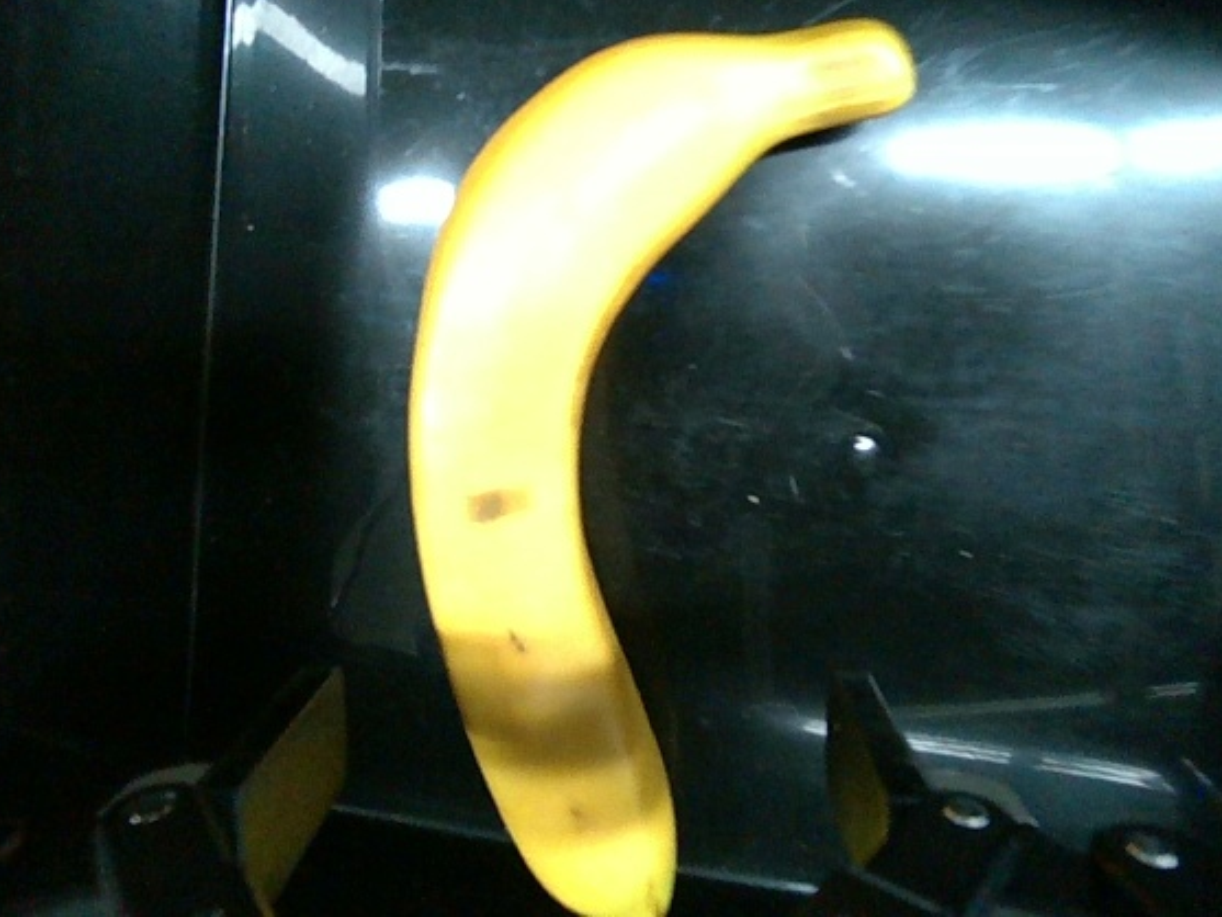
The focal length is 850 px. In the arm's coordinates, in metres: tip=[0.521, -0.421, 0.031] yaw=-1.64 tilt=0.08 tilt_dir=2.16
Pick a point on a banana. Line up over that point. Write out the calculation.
Banana: pixel (534, 501)
Going straight down, the gripper lands at: (585, 721)
Gap right in the picture ≈ -0.006 m
Gap up in the picture ≈ 0.047 m
Picture right, in the arm's axes = (cos(yaw), sin(yaw)) = (cos(-1.64), sin(-1.64)) = (-0.069, -0.998)
Picture up, in the arm's axes = (-sin(yaw), cos(yaw)) = (0.998, -0.069)
Move = gap right * picture right + gap up * picture up = -0.006 * (-0.069, -0.998) + 0.047 * (0.998, -0.069) = (0.047, 0.003) m
Target = tip + move = (0.521, -0.421) + (0.047, 0.003) = (0.568, -0.418) m
Length of the move = sqrt(0.047^2 + 0.003^2) = 0.047 m
Lined up before the move (within 0.02 m)? 0.047 >= 0.02, so no
